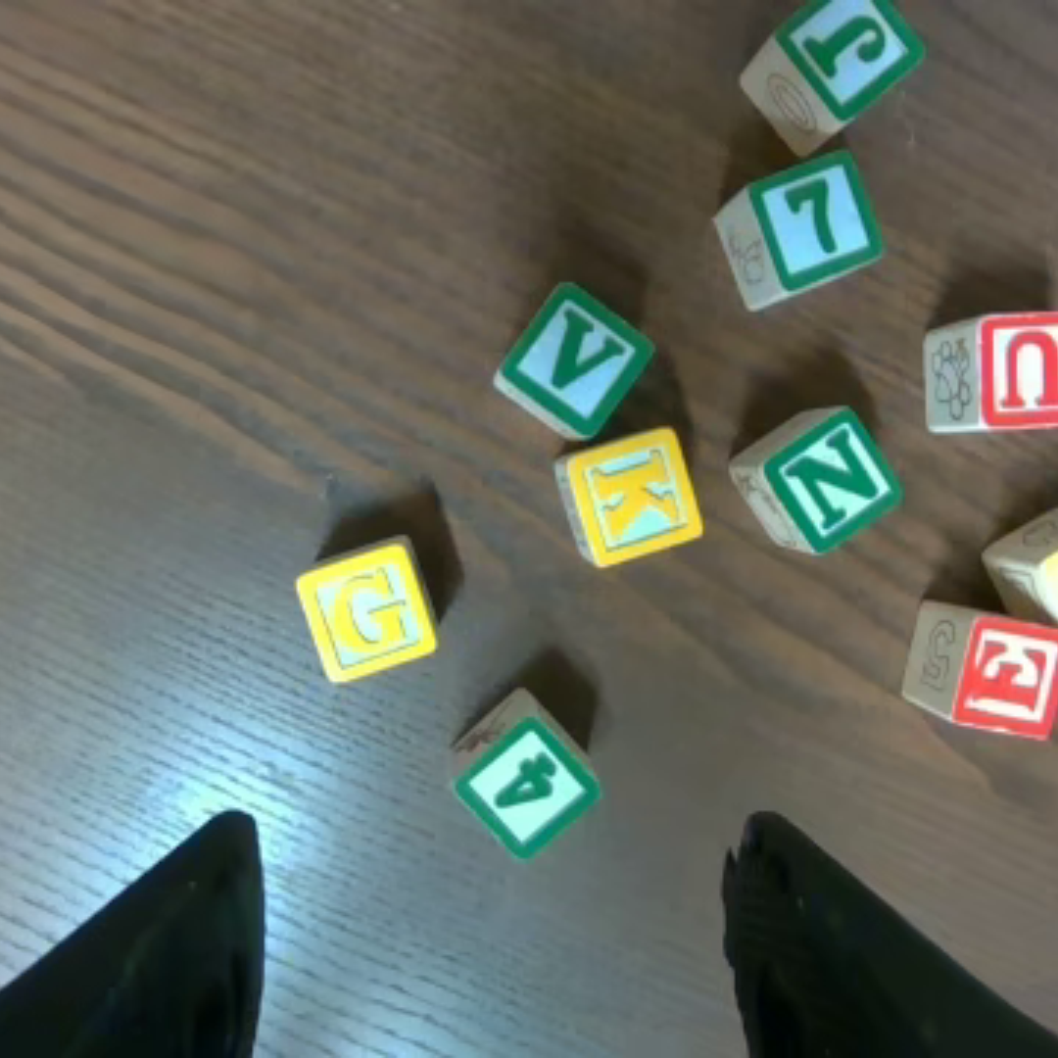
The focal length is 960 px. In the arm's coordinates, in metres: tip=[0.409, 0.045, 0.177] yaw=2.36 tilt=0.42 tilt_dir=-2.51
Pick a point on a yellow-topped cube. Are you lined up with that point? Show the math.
Yellow-topped cube: pixel (360, 589)
Going straight down, the gripper lands at: (442, 635)
Offset right in the picture ≈ -0.021 m
Offset up in the picture ≈ 0.013 m
Picture right, in the arm's axes = (cos(yaw), sin(yaw)) = (cos(2.36), sin(2.36)) = (-0.710, 0.704)
Picture up, in the arm's axes = (-sin(yaw), cos(yaw)) = (-0.704, -0.710)
Move = offset right × picture right + offset up × picture up = -0.021 × (-0.710, 0.704) + 0.013 × (-0.704, -0.710) = (0.006, -0.024) m
New position = tip + move = (0.409, 0.045) + (0.006, -0.024) = (0.415, 0.021) m
Distance to move = √(0.006² + (-0.024)²) = 0.025 m
Lined up (within 0.02 m)? 0.025 ≥ 0.02, so no
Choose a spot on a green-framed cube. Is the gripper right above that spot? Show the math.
Green-framed cube: pixel (577, 362)
Going straight down, the gripper lands at: (442, 635)
Offset right in the picture ≈ 0.034 m
Offset up in the picture ≈ 0.071 m
Picture right, in the arm's axes = (cos(yaw), sin(yaw)) = (cos(2.36), sin(2.36)) = (-0.710, 0.704)
Picture up, in the arm's axes = (-sin(yaw), cos(yaw)) = (-0.704, -0.710)
Move = offset right × picture right + offset up × picture up = 0.034 × (-0.710, 0.704) + 0.071 × (-0.704, -0.710) = (-0.074, -0.026) m
New position = tip + move = (0.409, 0.045) + (-0.074, -0.026) = (0.335, 0.019) m
Distance to move = √((-0.074)² + (-0.026)²) = 0.078 m
Lined up (within 0.02 m)? 0.078 ≥ 0.02, so no
